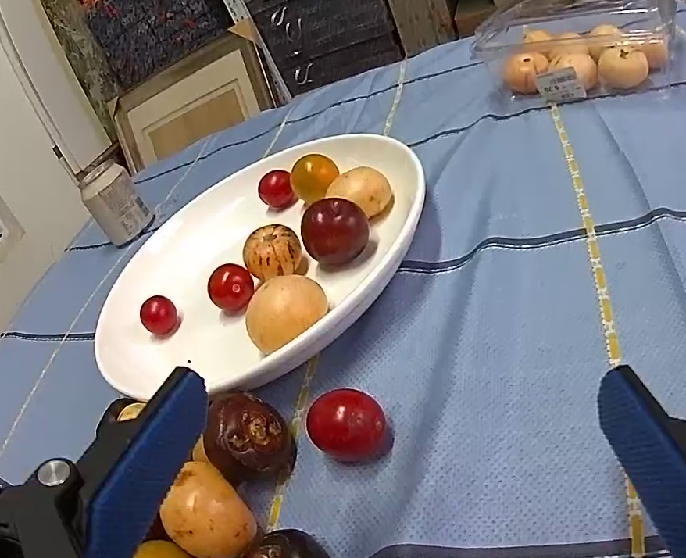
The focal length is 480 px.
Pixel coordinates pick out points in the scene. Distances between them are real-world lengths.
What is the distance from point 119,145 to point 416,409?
1.735 meters

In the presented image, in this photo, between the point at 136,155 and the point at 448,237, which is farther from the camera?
the point at 136,155

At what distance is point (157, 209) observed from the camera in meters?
0.580

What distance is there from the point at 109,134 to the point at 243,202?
1.465 metres

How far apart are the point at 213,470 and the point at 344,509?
0.187ft

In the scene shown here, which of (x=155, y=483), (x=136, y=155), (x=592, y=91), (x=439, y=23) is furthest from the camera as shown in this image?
(x=136, y=155)

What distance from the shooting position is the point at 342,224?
0.276 m

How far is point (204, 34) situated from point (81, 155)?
597 mm

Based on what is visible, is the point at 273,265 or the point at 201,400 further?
the point at 273,265

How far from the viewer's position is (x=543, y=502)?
5.89 inches

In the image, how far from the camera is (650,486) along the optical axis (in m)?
0.076

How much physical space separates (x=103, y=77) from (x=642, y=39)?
178.4 centimetres

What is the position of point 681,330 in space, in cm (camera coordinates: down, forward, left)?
(2.5, 16.5, -14.1)

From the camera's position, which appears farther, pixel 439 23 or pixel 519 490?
pixel 439 23

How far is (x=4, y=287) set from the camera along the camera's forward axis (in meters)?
1.215

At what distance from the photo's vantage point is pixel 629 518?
128 millimetres

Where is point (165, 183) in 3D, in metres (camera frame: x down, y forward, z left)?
(-0.132, 0.649, 0.258)

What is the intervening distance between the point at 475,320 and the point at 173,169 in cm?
58.3

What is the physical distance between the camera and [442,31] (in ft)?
3.994

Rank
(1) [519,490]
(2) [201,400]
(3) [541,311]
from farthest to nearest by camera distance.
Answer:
(3) [541,311], (1) [519,490], (2) [201,400]

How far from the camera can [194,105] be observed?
140.3cm

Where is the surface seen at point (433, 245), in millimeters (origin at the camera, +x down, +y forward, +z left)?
(-20, 284, -54)

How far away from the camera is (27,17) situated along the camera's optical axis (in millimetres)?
1215
